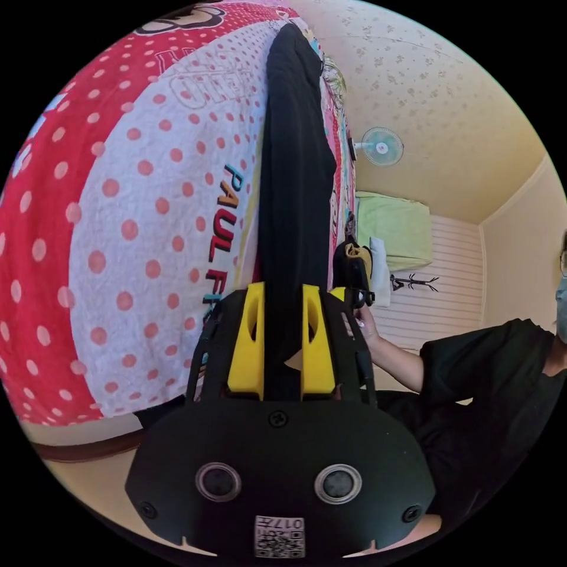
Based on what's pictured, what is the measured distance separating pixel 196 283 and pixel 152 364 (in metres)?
0.067

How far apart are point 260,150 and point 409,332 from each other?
3.094 m

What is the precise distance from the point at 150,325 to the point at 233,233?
98 mm

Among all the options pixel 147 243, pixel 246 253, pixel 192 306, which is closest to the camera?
pixel 147 243

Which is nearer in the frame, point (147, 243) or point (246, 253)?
point (147, 243)

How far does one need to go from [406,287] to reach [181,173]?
2960mm

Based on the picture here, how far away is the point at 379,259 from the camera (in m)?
0.882

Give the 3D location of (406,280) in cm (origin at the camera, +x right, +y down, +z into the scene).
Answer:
(183.4, -16.0, 218.5)

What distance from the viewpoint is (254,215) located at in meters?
0.165

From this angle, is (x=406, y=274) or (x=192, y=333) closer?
(x=192, y=333)

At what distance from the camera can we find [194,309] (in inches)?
4.44

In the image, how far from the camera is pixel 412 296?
7.356 feet

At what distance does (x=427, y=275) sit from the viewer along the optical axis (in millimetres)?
2098

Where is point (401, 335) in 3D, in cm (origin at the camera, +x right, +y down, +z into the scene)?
(191.4, 75.2, 234.7)

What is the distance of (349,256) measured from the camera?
600mm

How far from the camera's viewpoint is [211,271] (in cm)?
12.2

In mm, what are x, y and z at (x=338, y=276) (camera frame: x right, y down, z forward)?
(208, -56, 650)

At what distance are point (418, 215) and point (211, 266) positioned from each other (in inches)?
114.28

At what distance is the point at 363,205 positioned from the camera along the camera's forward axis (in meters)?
2.093

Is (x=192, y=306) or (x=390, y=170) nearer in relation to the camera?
(x=192, y=306)

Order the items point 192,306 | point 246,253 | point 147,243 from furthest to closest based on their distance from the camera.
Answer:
point 246,253
point 192,306
point 147,243

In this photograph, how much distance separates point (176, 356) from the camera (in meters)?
0.106

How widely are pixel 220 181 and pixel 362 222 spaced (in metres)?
2.453
